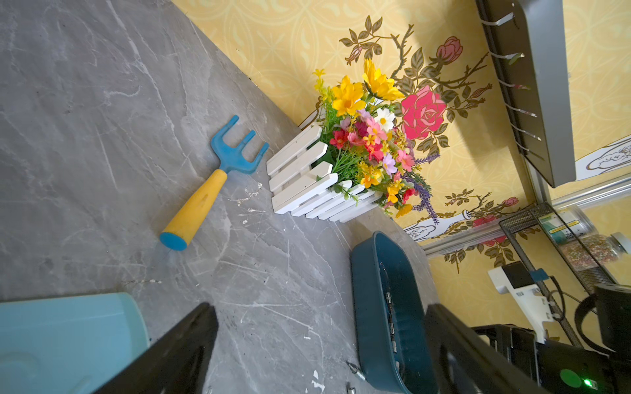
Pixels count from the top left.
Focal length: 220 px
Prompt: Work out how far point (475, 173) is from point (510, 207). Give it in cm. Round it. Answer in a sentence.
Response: The estimated distance from point (510, 207) to point (475, 173) is 24 centimetres.

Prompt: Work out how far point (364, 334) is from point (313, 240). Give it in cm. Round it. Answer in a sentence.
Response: The estimated distance from point (313, 240) to point (364, 334) is 16 centimetres.

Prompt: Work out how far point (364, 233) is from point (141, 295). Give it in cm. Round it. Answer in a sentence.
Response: The estimated distance from point (141, 295) to point (364, 233) is 45 centimetres.

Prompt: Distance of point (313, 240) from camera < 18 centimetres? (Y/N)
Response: N.

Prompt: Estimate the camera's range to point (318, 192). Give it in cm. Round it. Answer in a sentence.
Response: The z-distance from the camera to point (318, 192) is 30 centimetres.

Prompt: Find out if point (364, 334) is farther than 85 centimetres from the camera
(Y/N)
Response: N.

